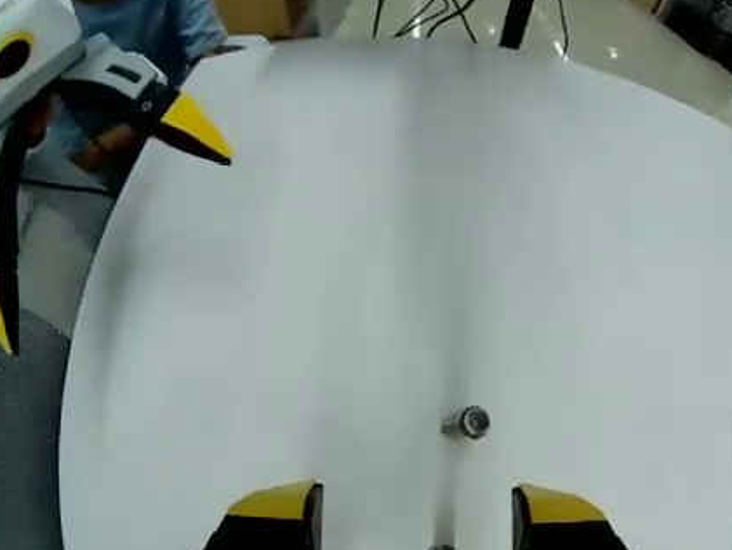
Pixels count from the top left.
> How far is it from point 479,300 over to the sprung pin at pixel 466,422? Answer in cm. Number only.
10.3
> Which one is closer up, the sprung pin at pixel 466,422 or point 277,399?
sprung pin at pixel 466,422
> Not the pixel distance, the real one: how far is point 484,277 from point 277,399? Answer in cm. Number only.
15.4
